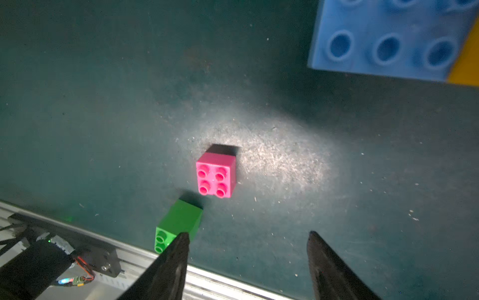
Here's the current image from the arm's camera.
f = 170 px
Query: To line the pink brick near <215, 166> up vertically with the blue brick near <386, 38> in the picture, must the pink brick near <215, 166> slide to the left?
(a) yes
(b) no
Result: (b) no
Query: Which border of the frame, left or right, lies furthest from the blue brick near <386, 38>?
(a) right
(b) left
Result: (b) left
